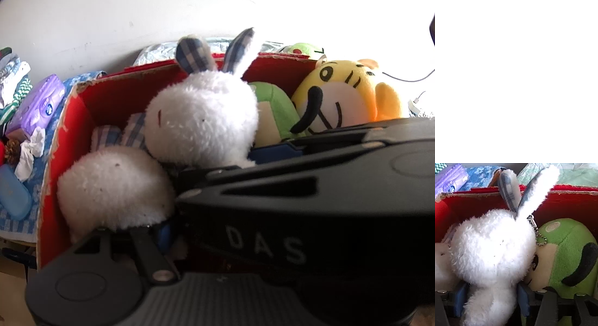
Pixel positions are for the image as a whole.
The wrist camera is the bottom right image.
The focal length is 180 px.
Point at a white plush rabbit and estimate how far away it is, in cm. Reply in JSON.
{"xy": [493, 247], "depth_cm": 11.2}
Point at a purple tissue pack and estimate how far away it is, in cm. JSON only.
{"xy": [445, 180], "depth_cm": 47.3}
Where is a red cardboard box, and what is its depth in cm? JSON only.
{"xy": [584, 204], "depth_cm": 14.8}
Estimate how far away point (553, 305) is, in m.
0.079
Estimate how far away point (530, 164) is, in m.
0.445
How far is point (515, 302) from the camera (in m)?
0.118
